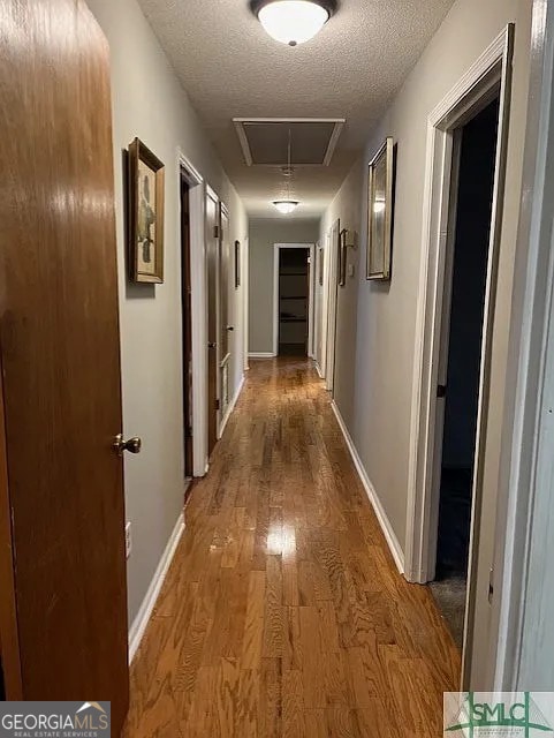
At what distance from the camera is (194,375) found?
343 cm

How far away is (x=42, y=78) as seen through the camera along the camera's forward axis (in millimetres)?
920

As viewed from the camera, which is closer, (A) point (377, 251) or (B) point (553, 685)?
(B) point (553, 685)

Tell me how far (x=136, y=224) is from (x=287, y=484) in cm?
221

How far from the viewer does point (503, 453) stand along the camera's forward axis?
802mm

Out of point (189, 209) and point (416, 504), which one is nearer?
point (416, 504)

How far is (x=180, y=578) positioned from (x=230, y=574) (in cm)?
23

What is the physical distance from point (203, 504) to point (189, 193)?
195 centimetres

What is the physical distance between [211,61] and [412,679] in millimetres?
2682

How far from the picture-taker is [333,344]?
20.0 feet

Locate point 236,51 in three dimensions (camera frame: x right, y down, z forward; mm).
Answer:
(-179, -1406, 2279)

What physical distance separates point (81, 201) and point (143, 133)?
101 cm

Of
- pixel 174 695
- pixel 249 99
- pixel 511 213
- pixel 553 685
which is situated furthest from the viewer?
pixel 249 99

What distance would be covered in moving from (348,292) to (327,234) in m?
2.29

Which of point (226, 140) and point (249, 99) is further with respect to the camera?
point (226, 140)

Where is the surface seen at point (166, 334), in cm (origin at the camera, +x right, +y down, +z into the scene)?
(-53, -16, 248)

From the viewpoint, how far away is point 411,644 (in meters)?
1.95

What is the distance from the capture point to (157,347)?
2.29 m

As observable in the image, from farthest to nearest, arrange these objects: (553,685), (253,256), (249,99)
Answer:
(253,256)
(249,99)
(553,685)

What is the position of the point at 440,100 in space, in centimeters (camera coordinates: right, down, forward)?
(63, -104, 199)

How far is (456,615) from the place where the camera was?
6.96 feet

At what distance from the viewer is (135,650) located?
188 centimetres

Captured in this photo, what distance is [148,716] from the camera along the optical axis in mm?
1604
